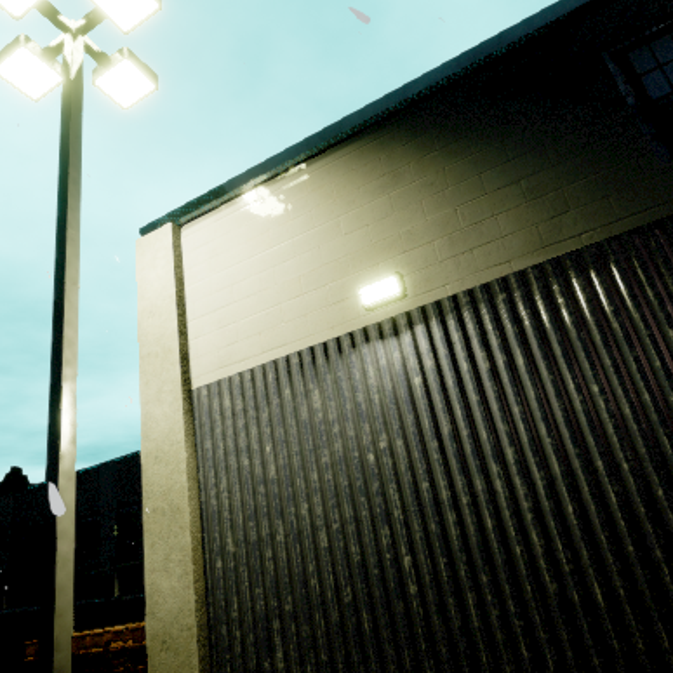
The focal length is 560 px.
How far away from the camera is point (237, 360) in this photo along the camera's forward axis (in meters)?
6.74

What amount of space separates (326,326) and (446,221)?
1715 millimetres

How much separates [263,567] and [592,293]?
4188 millimetres

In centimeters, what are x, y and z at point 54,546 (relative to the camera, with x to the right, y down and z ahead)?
(-234, 174, 443)

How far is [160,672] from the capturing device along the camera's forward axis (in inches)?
225

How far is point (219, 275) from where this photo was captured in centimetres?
729

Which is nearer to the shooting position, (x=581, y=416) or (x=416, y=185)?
(x=581, y=416)

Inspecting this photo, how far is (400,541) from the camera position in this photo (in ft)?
17.2

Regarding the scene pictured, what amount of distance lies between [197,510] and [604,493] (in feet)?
13.7

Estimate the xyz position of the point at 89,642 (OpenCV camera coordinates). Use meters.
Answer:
(-2.99, 3.70, 6.48)

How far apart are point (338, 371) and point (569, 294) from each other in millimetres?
2384

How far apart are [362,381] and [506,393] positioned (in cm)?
146

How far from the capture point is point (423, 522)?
520 centimetres

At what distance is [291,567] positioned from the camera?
5.63 meters

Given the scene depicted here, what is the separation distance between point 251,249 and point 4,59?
415cm

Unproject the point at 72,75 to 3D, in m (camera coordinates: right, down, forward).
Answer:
(-3.26, -3.20, 6.64)

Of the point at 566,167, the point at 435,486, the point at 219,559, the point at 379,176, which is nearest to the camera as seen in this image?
the point at 435,486

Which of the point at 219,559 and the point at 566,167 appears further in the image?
the point at 219,559

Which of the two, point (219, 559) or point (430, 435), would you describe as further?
point (219, 559)

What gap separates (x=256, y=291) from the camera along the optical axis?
6933 mm

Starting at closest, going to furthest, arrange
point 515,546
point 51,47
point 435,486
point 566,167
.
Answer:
point 515,546 → point 435,486 → point 566,167 → point 51,47

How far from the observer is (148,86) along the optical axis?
792 cm

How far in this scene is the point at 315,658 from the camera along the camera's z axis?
207 inches
